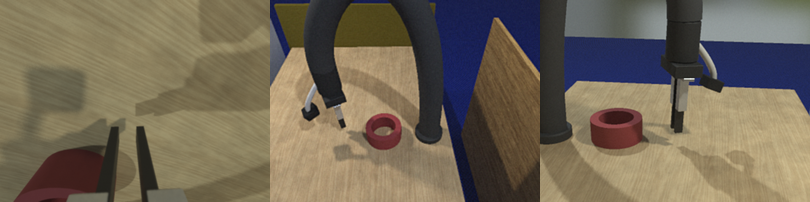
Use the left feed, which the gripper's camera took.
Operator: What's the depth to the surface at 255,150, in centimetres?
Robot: 17.2
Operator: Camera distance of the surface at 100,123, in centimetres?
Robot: 13.9
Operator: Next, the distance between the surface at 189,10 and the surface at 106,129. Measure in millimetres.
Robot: 148
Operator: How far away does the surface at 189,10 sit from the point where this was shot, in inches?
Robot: 3.8
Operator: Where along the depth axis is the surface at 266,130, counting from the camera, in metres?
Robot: 0.156
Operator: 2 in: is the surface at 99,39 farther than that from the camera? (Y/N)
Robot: Y.
